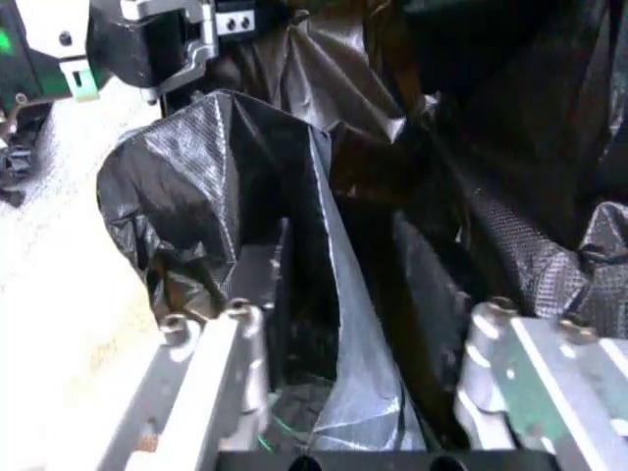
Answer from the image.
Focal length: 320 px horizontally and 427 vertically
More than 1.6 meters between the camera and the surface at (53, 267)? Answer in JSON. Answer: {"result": false}
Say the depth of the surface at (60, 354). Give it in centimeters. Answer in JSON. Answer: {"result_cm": 61.6}
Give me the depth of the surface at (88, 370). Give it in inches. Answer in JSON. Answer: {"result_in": 23.2}
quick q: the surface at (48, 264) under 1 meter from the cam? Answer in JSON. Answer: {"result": true}
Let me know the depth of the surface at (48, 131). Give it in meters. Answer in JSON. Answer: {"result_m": 0.819}
